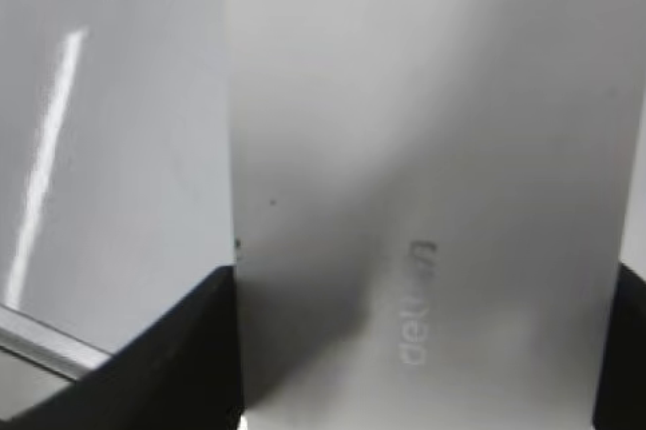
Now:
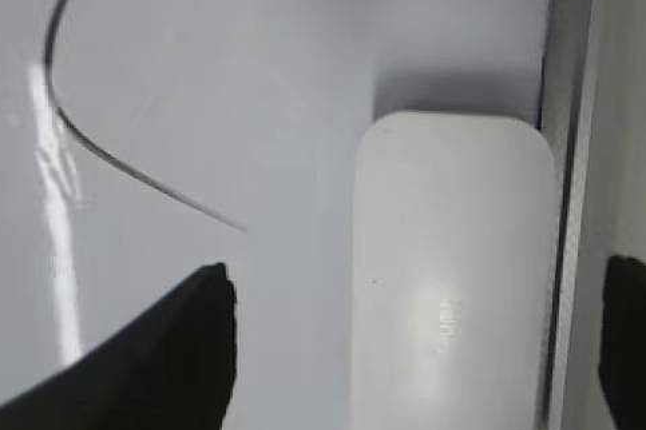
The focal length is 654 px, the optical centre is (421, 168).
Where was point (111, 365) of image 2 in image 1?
on the gripper
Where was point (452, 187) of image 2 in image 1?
out of view
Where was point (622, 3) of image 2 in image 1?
out of view
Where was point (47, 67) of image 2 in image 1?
out of view
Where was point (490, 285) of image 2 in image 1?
out of view
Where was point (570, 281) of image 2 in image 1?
out of view
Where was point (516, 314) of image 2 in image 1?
out of view
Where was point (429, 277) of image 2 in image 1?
out of view
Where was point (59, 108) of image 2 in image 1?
out of view
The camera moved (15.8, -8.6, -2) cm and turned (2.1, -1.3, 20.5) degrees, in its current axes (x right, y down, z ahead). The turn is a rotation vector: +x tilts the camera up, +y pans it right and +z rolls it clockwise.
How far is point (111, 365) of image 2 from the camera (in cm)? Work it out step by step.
Same point in image 1: it moves with the camera, so can't triangulate
Depth by eye ≈ 8.4 cm
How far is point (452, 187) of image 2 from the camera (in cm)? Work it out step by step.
Same point in image 1: out of view, so can't triangulate
Depth by eye ≈ 23.3 cm
